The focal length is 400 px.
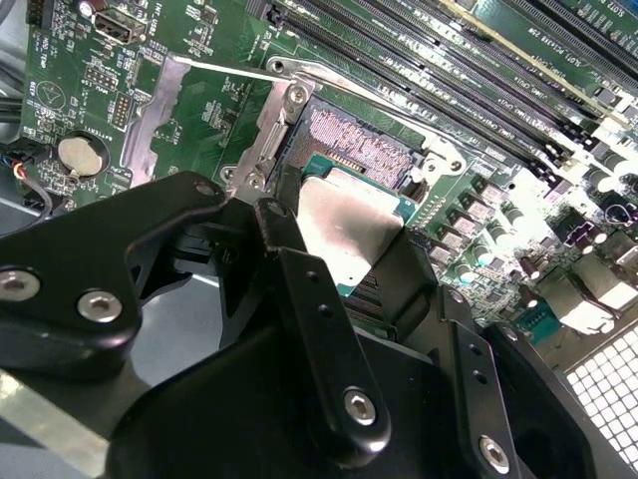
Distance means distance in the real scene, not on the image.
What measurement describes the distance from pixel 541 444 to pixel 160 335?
0.160 metres

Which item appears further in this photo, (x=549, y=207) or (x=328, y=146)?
(x=549, y=207)

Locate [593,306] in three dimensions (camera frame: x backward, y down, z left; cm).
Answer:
(-20.2, 3.6, -14.3)

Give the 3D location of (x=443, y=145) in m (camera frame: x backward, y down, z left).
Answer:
(-0.184, -0.043, -0.059)

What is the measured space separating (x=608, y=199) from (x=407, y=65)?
12.6 centimetres

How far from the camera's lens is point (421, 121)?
0.583ft

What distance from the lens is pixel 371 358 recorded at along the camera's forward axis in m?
0.086

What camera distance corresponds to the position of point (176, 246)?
0.336ft

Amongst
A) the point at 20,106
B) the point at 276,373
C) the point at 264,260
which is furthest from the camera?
the point at 20,106

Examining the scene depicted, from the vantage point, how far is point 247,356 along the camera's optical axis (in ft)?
0.235

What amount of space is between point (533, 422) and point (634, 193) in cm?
16.3

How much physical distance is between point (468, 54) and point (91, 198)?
0.194 m

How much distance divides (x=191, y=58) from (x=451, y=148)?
0.401 ft

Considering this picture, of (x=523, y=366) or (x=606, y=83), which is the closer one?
(x=523, y=366)

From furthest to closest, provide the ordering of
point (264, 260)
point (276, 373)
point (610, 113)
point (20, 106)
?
point (20, 106), point (610, 113), point (264, 260), point (276, 373)

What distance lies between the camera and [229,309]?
106 millimetres

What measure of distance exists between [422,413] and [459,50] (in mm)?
143

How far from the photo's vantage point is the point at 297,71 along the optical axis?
166 mm

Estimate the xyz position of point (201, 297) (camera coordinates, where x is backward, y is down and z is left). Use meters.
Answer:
(-0.215, 0.033, 0.063)

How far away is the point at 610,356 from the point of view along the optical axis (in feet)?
0.668

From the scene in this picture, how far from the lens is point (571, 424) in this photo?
0.086m

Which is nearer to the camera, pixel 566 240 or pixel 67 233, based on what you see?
pixel 67 233

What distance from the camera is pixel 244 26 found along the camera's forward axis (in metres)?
0.159
